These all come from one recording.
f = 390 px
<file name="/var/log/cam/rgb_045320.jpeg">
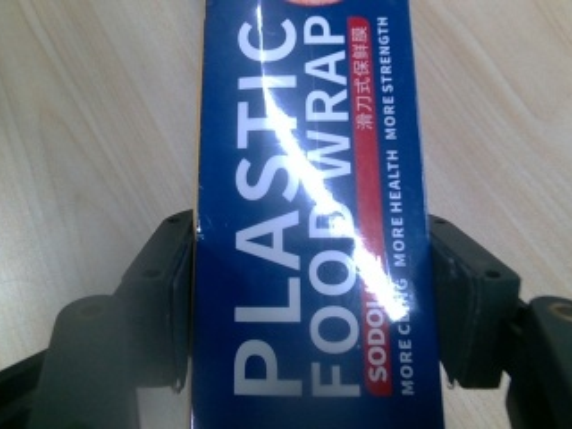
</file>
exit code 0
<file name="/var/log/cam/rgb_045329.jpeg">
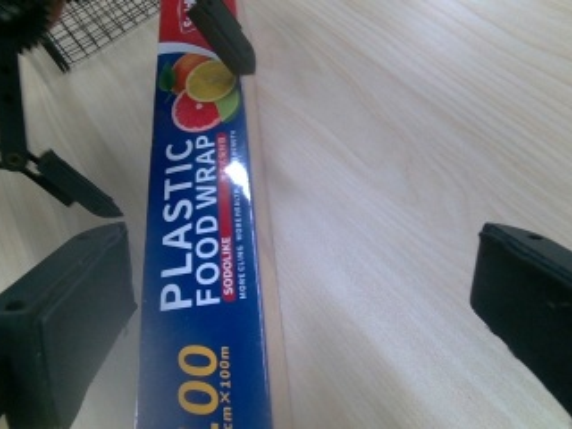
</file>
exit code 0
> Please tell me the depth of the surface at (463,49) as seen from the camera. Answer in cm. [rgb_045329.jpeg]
25.6
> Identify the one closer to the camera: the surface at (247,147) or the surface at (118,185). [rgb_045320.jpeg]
surface at (247,147)
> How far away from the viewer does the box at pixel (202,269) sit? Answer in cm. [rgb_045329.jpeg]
15.5
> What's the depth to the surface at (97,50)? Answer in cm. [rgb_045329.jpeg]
31.9
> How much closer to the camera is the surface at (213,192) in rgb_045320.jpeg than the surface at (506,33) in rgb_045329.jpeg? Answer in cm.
18.3
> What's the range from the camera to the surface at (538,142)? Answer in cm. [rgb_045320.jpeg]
14.2
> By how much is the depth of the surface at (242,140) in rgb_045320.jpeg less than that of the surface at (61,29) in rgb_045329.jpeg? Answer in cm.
26.4
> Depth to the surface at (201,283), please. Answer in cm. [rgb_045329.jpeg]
15.2
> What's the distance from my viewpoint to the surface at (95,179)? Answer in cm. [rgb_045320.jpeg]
14.0
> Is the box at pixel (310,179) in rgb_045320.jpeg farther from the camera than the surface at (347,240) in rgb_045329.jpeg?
No
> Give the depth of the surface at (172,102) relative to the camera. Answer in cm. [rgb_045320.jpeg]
14.6
